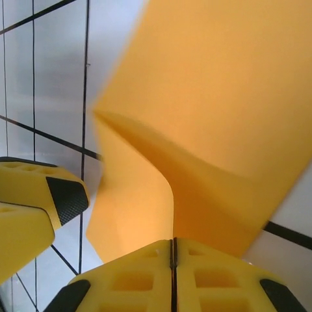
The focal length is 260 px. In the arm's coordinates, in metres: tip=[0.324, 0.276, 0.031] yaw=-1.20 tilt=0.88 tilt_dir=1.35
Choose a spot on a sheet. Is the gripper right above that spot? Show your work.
Sheet: pixel (234, 97)
Going straight down, the gripper lands at: (206, 240)
Offset right in the image ≈ 0.015 m
Offset up in the image ≈ 0.056 m
Image right, in the arm's axes = (cos(yaw), sin(yaw)) = (cos(-1.20), sin(-1.20)) = (0.362, -0.932)
Image up, in the arm's axes = (-sin(yaw), cos(yaw)) = (0.932, 0.362)
Move = offset right · image right + offset up · image up = 0.015 · (0.362, -0.932) + 0.056 · (0.932, 0.362) = (0.058, 0.006) m
New position = tip + move = (0.324, 0.276) + (0.058, 0.006) = (0.382, 0.282) m
Distance to move = √(0.058² + 0.006²) = 0.058 m
Lined up (within 0.02 m)? 0.058 ≥ 0.02, so no
